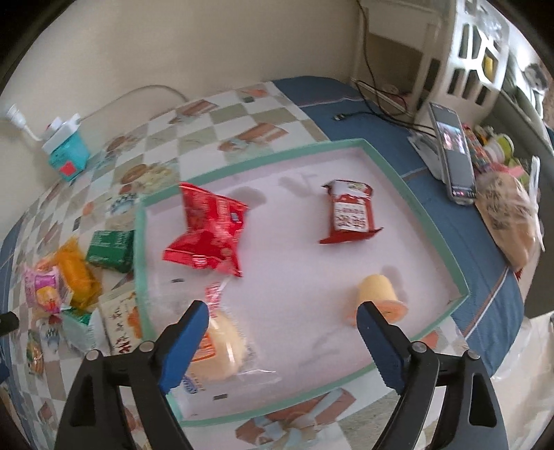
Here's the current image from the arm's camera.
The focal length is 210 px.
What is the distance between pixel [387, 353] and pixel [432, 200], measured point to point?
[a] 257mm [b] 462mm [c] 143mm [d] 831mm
[a]
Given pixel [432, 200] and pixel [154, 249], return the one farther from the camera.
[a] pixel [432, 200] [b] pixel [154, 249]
[a]
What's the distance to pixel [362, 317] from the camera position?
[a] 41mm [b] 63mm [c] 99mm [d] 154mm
[c]
